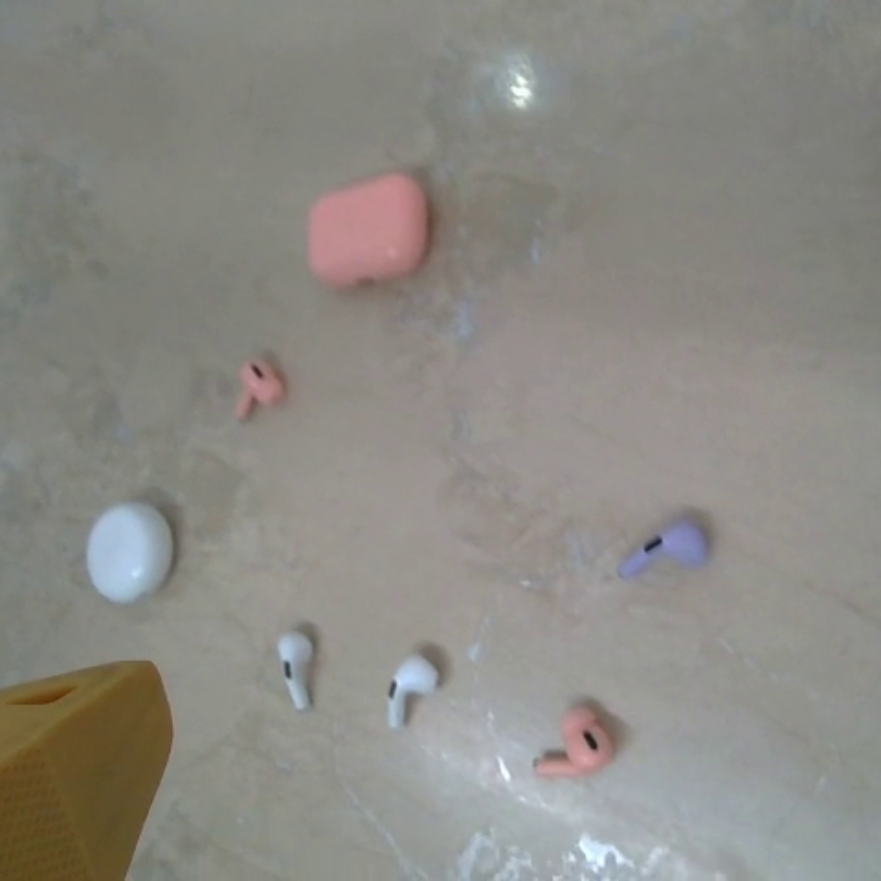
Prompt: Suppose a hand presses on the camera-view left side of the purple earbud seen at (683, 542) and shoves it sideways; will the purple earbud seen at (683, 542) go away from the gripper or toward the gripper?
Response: away from the gripper

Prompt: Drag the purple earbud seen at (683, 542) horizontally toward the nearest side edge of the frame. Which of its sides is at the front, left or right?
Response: right

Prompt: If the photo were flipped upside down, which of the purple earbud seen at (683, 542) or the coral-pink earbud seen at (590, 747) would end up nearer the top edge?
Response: the coral-pink earbud

